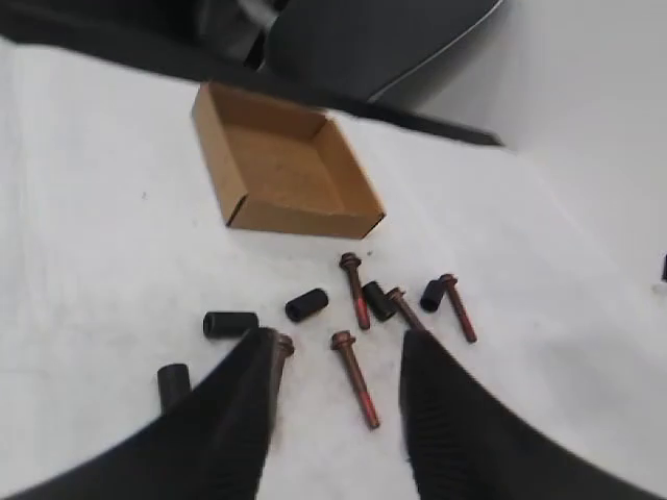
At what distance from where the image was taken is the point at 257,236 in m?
0.43

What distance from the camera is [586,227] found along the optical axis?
0.84 metres

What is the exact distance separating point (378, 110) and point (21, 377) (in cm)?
59.2

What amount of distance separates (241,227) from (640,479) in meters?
0.43

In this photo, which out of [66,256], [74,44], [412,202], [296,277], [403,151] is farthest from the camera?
[403,151]

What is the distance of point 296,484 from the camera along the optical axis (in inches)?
12.13

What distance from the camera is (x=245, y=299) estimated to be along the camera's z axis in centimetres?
38.2

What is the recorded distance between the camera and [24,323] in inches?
11.41

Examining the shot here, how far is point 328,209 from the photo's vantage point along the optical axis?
0.51m

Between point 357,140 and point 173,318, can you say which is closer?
point 173,318

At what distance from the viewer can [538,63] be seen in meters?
0.91

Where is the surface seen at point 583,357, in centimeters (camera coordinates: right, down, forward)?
(27.3, 14.3, 57.1)

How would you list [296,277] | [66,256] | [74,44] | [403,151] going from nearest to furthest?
1. [66,256]
2. [296,277]
3. [74,44]
4. [403,151]

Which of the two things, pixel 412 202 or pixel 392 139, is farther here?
pixel 392 139

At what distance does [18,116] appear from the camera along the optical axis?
39.0 cm

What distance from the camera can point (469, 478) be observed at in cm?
7.1

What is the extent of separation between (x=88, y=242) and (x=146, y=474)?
317 millimetres

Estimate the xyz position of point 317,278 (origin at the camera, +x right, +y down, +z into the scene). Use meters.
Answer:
(-0.015, 0.043, 0.437)

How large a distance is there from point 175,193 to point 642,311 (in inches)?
26.38

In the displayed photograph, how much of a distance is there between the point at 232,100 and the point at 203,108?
4.1cm

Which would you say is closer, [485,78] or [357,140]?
[357,140]

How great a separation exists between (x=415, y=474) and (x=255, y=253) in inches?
12.75

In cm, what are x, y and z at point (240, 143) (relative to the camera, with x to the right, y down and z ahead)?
(-9.4, -8.4, 51.3)
